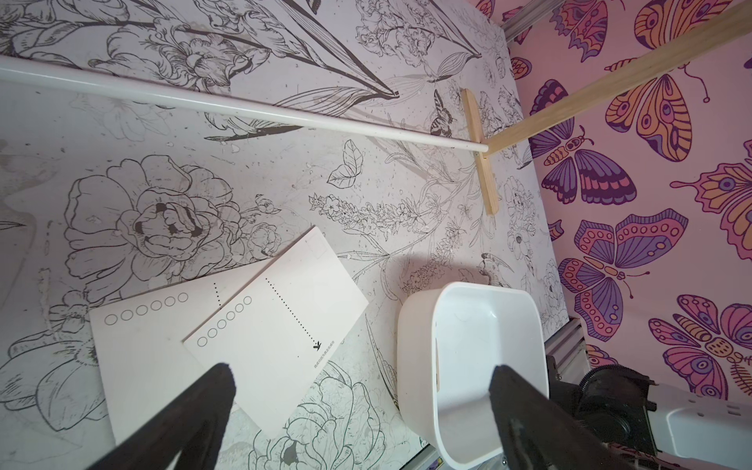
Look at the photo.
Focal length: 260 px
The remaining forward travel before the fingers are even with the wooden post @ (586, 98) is 326 mm.
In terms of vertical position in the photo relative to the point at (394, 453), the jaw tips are further up.
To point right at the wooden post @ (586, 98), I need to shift 298 mm right and 76 mm up.
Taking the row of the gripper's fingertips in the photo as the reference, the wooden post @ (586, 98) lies above it.
